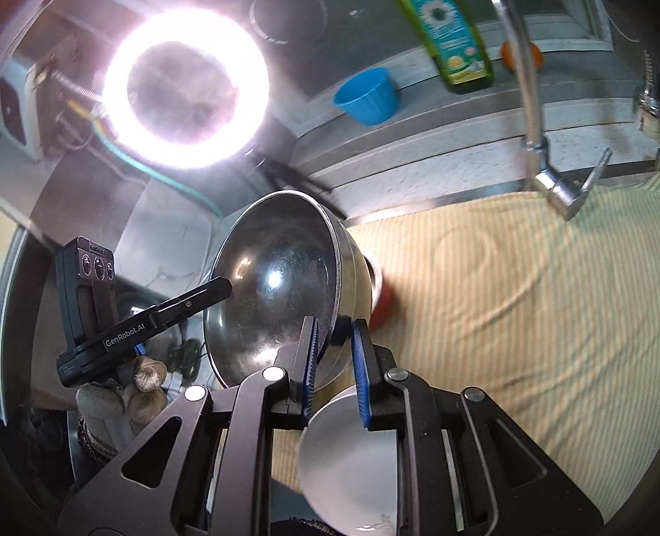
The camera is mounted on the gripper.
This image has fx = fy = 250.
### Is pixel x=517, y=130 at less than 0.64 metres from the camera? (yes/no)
yes

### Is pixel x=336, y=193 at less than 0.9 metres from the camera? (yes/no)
yes

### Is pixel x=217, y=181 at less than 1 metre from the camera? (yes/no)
yes

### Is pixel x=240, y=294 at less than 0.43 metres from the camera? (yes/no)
yes

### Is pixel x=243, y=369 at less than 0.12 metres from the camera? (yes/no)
no

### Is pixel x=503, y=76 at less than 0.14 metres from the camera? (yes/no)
no

